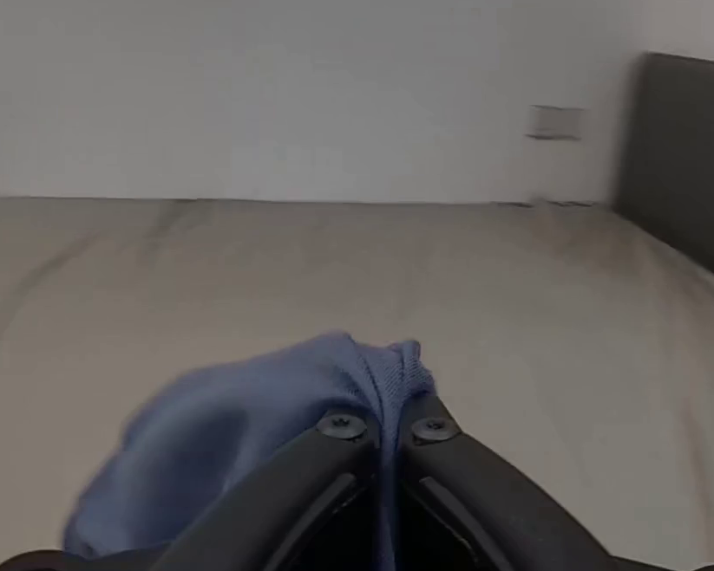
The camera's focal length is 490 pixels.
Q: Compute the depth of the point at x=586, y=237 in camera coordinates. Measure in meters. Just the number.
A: 1.197
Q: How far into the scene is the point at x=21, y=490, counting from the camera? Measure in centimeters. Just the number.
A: 48.4
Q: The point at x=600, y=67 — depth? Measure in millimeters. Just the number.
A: 1218
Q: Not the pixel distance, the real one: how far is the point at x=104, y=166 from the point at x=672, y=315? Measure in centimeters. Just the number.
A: 138.9
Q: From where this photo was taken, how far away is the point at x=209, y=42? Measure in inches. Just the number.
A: 41.9
